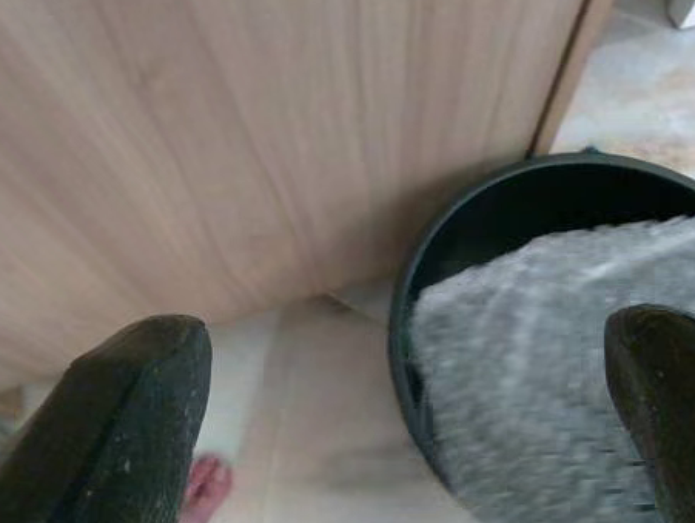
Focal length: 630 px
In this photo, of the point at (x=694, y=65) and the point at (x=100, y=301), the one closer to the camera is the point at (x=100, y=301).
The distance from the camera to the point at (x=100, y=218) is 0.389 meters.
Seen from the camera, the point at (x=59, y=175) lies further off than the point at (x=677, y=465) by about 0.262 meters.
